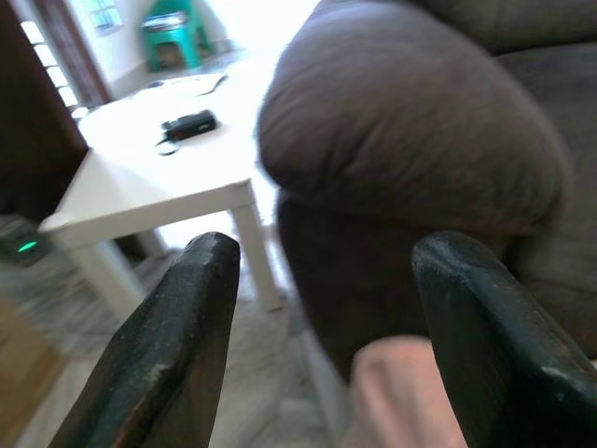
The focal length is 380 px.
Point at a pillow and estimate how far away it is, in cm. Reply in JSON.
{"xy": [390, 119], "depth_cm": 25.3}
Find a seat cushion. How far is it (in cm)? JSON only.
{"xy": [554, 263], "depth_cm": 33.3}
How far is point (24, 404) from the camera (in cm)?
76.2
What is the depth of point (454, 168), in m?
0.256
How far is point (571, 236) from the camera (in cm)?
33.0
